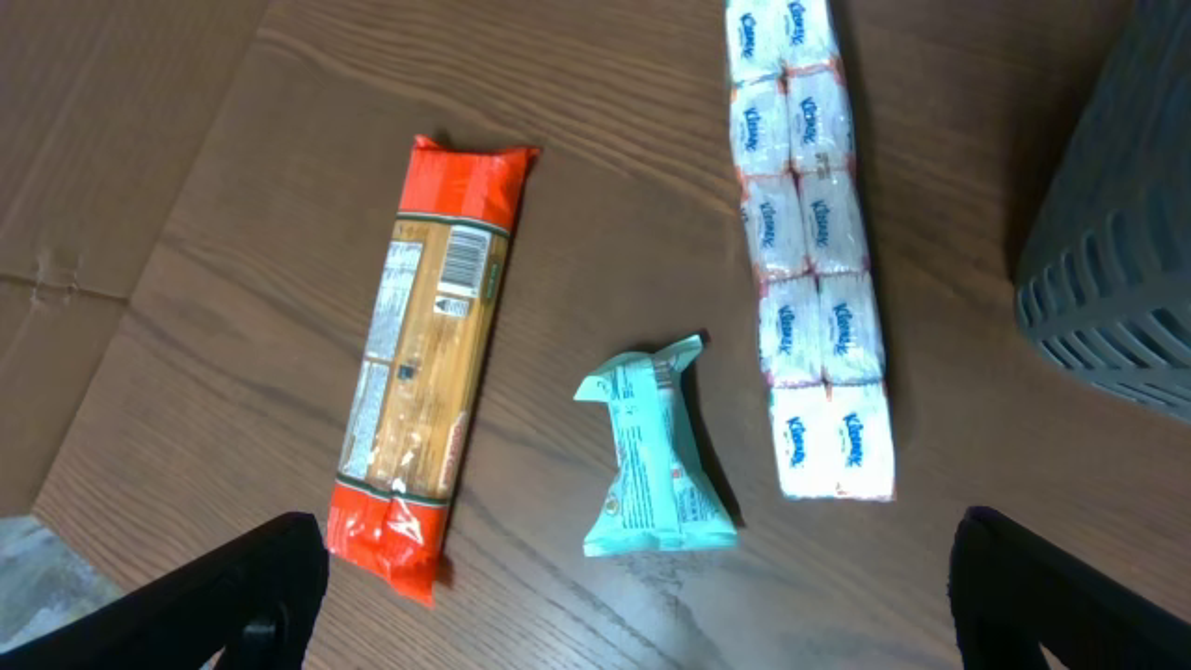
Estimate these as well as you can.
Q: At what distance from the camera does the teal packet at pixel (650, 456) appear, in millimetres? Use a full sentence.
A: Looking through the camera, the teal packet at pixel (650, 456) is about 328 millimetres away.
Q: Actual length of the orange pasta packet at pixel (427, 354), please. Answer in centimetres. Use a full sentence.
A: The estimate for the length of the orange pasta packet at pixel (427, 354) is 27.7 centimetres.
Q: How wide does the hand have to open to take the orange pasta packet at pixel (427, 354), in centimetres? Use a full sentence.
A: A grasp on the orange pasta packet at pixel (427, 354) requires a jaw opening of about 8.0 centimetres.
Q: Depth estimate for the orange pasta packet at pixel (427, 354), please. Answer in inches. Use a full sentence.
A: The orange pasta packet at pixel (427, 354) lies at roughly 15.4 inches from the camera.
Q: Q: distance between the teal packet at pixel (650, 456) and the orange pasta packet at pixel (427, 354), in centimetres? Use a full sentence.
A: From the teal packet at pixel (650, 456) to the orange pasta packet at pixel (427, 354) it is 16.1 centimetres.
